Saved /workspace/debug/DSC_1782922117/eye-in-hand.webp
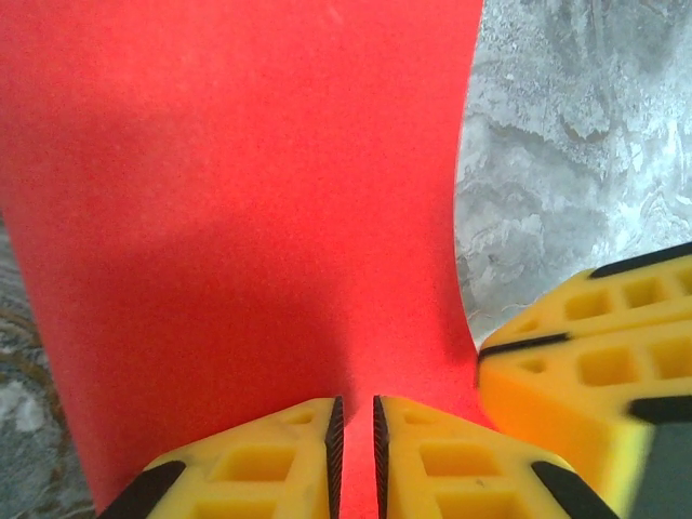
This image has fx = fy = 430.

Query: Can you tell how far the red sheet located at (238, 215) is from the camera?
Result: Roughly 7.2 centimeters
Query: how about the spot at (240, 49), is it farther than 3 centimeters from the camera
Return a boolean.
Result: True
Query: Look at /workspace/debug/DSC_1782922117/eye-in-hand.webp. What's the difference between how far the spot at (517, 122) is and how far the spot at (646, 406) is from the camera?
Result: Roughly 5.8 centimeters
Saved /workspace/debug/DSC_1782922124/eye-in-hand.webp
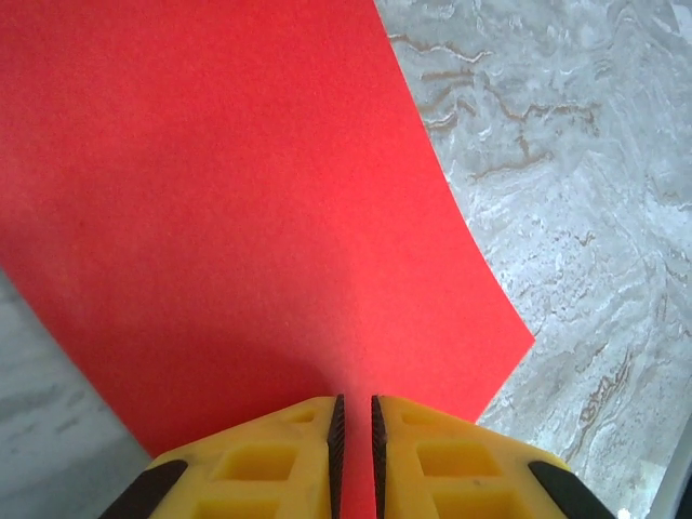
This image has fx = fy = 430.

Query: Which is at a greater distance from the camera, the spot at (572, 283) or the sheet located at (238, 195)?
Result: The spot at (572, 283)
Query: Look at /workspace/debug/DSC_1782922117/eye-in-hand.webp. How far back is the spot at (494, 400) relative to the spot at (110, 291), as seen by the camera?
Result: Roughly 3.8 centimeters
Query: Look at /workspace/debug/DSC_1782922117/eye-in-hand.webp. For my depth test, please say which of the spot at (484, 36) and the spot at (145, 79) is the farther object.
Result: The spot at (484, 36)
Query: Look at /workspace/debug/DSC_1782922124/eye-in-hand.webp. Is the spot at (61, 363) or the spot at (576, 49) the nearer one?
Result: The spot at (61, 363)
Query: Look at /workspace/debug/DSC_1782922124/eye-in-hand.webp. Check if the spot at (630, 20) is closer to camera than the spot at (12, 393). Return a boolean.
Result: False
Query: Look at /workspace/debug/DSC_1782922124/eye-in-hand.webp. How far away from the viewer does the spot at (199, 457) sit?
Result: Roughly 6.3 centimeters
